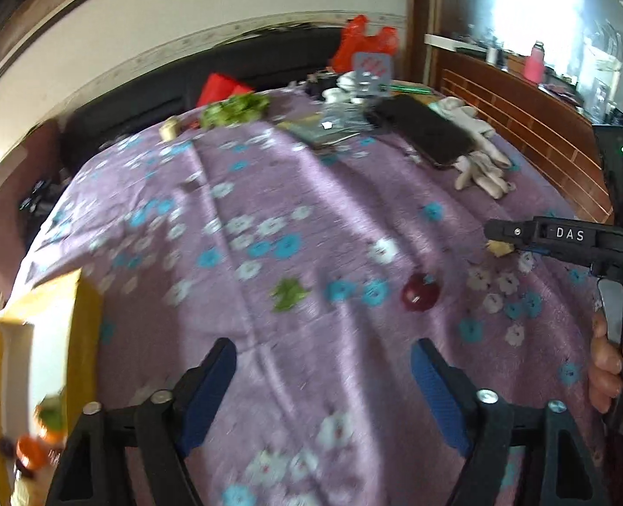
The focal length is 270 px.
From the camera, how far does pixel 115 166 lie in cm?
40.6

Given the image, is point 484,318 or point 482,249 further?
point 482,249

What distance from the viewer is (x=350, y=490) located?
111 millimetres

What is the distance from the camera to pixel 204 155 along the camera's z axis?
36.4 cm

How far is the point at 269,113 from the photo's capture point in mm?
440

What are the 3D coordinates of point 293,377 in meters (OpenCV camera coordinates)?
(-0.012, 0.081, 0.163)

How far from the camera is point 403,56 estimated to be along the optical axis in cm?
122.9

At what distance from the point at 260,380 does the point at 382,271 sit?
0.408ft

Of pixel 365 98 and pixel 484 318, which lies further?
pixel 365 98

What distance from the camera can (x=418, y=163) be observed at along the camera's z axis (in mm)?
299

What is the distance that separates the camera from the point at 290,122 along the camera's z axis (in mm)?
390

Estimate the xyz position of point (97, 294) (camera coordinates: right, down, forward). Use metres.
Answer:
(-0.214, 0.037, 0.202)

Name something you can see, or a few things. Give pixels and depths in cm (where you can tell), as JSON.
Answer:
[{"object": "small green leaf", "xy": [288, 295], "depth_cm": 20.4}, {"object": "slice", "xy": [501, 248], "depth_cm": 20.2}, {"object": "yellow tray", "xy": [43, 307]}, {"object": "dark red fruit", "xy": [419, 290], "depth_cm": 17.7}]

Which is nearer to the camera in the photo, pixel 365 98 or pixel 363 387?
pixel 363 387

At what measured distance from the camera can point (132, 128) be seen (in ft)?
3.500

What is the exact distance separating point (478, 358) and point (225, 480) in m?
0.192

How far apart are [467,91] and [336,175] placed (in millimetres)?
1063

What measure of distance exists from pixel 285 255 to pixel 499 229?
7.19 inches
